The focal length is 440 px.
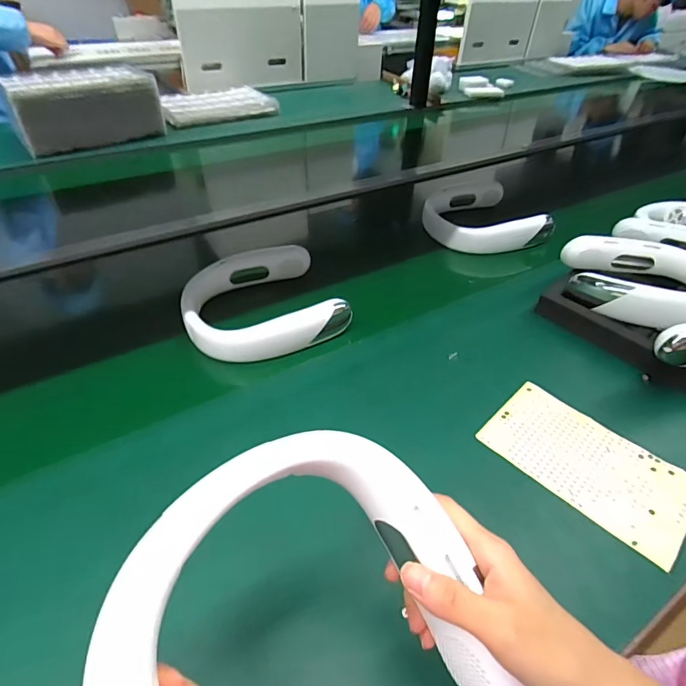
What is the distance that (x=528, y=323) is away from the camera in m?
0.586

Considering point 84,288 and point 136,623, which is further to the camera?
point 84,288

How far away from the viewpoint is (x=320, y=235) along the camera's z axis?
2080mm

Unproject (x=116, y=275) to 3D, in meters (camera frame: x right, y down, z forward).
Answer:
(-0.996, -0.298, 1.923)

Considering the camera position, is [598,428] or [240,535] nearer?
[240,535]

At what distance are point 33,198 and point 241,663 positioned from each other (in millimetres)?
1520

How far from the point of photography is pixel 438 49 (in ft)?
6.107

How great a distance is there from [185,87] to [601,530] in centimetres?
161.2

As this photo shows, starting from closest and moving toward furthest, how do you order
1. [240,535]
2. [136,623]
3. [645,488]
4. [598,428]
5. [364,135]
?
[136,623], [240,535], [645,488], [598,428], [364,135]

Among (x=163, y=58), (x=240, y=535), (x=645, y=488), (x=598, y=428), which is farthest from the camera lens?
(x=163, y=58)

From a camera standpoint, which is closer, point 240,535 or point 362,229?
point 240,535

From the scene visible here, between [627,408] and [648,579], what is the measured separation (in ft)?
0.740

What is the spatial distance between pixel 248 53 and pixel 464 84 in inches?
30.77

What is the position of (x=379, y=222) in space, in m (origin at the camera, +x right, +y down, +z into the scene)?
(0.163, -0.534, 1.933)

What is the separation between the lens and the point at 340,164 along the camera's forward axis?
1.821 metres

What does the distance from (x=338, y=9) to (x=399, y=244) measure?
0.848m

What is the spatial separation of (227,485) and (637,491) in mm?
409

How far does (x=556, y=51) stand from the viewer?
203.3 cm

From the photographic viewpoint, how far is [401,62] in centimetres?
168.8

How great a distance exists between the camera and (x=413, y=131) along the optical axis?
60.00 inches

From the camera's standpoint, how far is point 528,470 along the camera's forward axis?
0.434 metres

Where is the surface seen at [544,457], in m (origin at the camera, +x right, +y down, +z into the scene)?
(0.207, 0.117, 0.448)

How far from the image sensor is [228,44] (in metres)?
1.405
